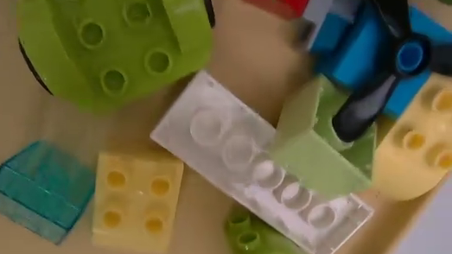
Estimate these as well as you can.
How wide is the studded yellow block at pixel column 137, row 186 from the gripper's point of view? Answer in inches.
1.3 in
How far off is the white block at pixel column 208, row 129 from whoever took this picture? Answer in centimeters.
12.9 cm
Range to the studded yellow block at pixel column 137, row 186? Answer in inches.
5.2 in
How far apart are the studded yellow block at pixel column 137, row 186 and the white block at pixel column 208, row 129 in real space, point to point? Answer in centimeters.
3.5 cm
